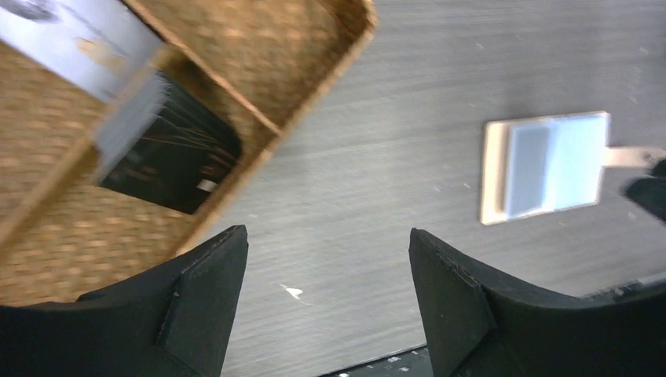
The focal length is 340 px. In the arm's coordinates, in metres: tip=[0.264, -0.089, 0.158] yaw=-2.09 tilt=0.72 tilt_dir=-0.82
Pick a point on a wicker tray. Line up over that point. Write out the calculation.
Wicker tray: pixel (257, 55)
Going straight down, the gripper lands at: (284, 179)
Offset right in the image ≈ -0.019 m
Offset up in the image ≈ 0.097 m
Image right, in the arm's axes = (cos(yaw), sin(yaw)) = (cos(-2.09), sin(-2.09)) = (-0.496, -0.868)
Image up, in the arm's axes = (-sin(yaw), cos(yaw)) = (0.868, -0.496)
Move = offset right × image right + offset up × image up = -0.019 × (-0.496, -0.868) + 0.097 × (0.868, -0.496) = (0.094, -0.032) m
New position = tip + move = (0.264, -0.089) + (0.094, -0.032) = (0.358, -0.121) m
Length of the move = √(0.094² + (-0.032)²) = 0.099 m
Lined up before moving (within 0.02 m)? 0.099 ≥ 0.02, so no
